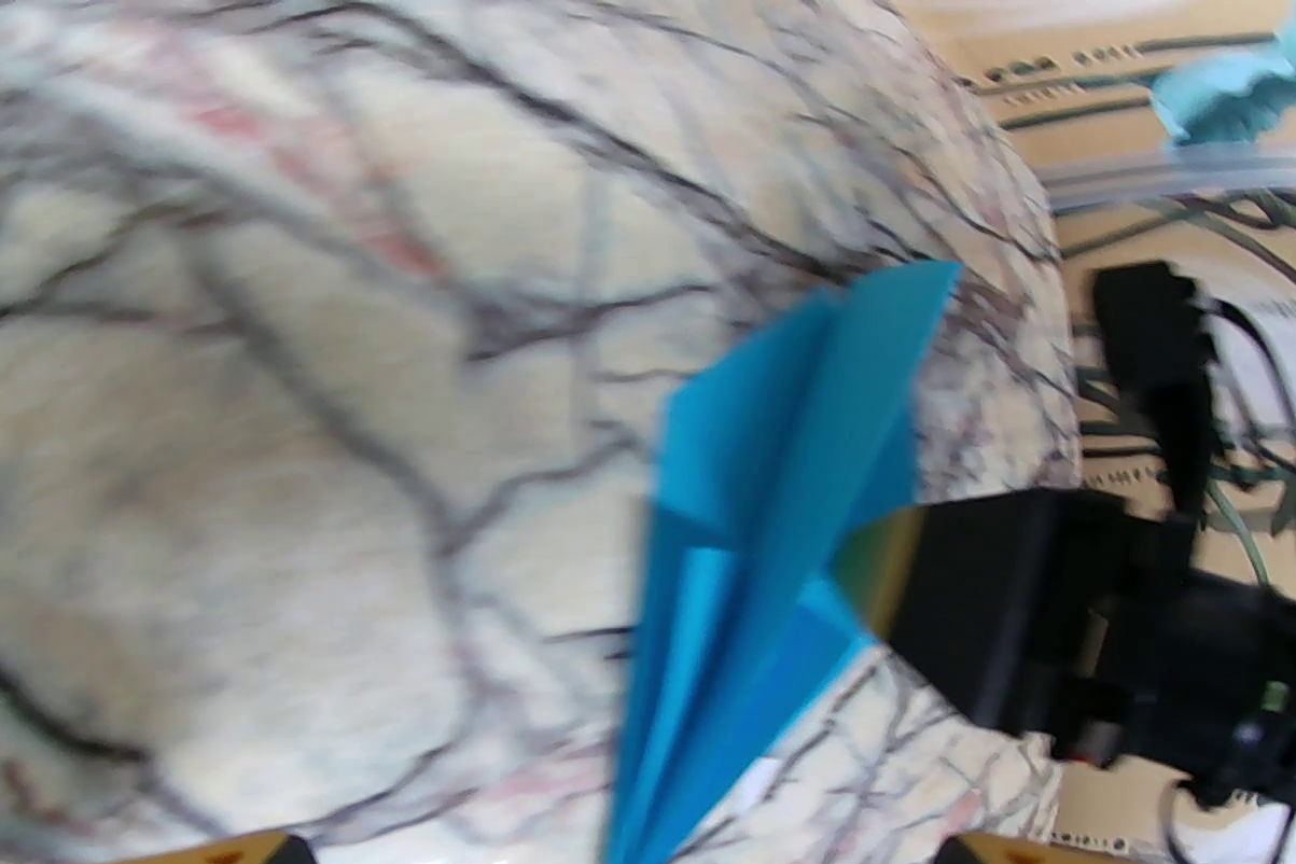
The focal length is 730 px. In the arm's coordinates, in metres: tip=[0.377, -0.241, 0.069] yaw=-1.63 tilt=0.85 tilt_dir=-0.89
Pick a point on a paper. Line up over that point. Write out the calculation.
Paper: at (788, 446)
Spot straight below the gripper: (397, 767)
Gap right in the image ≈ 0.124 m
Gap up in the image ≈ 0.079 m
Image right, in the arm's axes = (cos(yaw), sin(yaw)) = (cos(-1.63), sin(-1.63)) = (-0.059, -0.998)
Image up, in the arm's axes = (-sin(yaw), cos(yaw)) = (0.998, -0.059)
Move = gap right · image right + gap up · image up = 0.124 · (-0.059, -0.998) + 0.079 · (0.998, -0.059) = (0.072, -0.128) m
Goal = tip + move = (0.377, -0.241) + (0.072, -0.128) = (0.449, -0.369) m
Length of the move = √(0.072² + (-0.128)²) = 0.147 m
Already lined up (within 0.02 m)? 0.147 ≥ 0.02, so no
